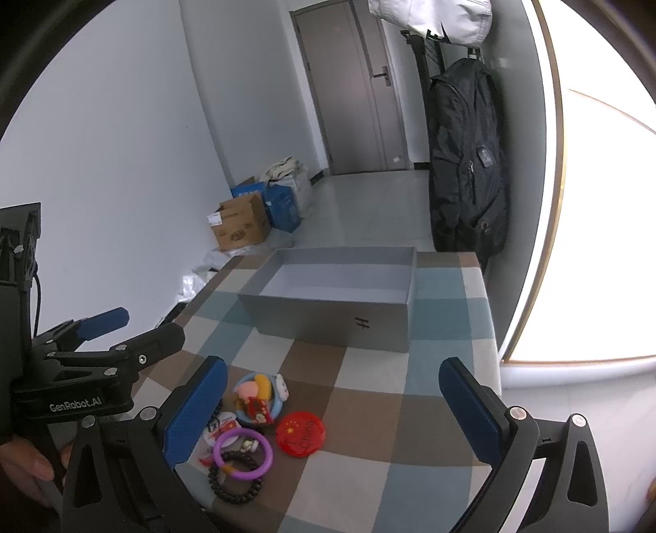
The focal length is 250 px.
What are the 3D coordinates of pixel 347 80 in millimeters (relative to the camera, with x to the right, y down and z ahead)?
(118, -1933, 1807)

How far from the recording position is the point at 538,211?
267mm

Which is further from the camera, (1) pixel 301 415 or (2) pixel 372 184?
(2) pixel 372 184

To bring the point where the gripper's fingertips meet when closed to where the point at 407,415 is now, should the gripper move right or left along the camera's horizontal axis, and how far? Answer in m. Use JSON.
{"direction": "right", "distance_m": 0.058}

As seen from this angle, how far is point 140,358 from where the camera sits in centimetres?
9.9

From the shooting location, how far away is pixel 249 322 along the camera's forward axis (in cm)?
31.7

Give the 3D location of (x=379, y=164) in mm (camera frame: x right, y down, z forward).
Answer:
(446, -1213, 2310)

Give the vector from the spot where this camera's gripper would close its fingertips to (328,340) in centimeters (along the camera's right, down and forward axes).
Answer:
(-0.8, 2.0, 12.6)

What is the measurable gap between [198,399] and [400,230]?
1.343 metres

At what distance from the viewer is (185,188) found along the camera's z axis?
1031mm

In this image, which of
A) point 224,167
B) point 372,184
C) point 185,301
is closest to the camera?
point 185,301

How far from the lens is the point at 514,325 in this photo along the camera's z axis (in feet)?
1.290

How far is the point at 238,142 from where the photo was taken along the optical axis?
1345mm

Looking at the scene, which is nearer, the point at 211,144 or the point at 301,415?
the point at 301,415

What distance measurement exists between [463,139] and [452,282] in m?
0.259

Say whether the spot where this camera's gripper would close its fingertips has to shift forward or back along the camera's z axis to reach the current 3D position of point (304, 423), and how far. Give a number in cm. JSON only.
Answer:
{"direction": "forward", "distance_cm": 5.8}

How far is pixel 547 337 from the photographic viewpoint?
0.379 m

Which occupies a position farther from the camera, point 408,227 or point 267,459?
point 408,227

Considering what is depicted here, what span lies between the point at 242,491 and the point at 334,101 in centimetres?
269.4

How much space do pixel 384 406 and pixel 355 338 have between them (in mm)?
73

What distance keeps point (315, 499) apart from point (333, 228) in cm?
143.5

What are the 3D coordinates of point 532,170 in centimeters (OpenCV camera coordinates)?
(29.0, -16.8, 25.8)

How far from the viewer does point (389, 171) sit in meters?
2.334

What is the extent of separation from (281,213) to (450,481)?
4.747 feet

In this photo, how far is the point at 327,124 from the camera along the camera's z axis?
218.0 centimetres

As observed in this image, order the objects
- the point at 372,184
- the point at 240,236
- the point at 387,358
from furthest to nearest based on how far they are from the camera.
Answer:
the point at 372,184, the point at 240,236, the point at 387,358

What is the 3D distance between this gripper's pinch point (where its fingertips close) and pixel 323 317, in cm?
10.6
